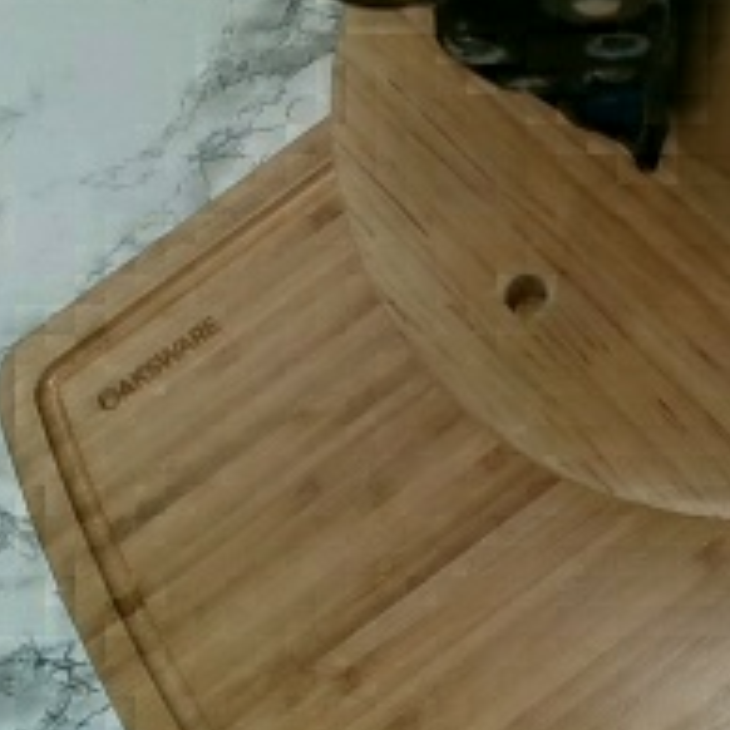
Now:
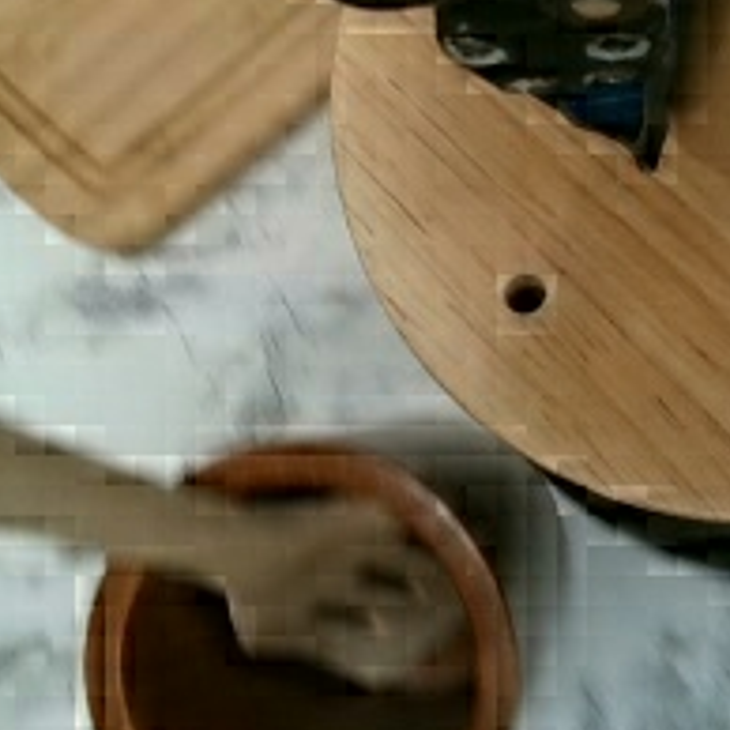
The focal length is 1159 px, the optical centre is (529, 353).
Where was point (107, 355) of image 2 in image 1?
out of view
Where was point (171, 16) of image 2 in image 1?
out of view
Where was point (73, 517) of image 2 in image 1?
out of view
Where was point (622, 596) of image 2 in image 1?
out of view
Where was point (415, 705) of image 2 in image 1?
out of view
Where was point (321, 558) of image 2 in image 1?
out of view
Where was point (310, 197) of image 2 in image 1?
out of view
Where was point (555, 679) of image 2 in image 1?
out of view
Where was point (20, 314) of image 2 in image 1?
out of view
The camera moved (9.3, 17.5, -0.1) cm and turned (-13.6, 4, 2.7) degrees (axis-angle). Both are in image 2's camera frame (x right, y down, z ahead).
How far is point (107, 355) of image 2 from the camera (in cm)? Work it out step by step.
In image 1: out of view, so can't triangulate
Estimated depth ≈ 39.4 cm
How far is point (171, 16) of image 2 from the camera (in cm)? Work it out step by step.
In image 1: out of view, so can't triangulate
Estimated depth ≈ 37.6 cm
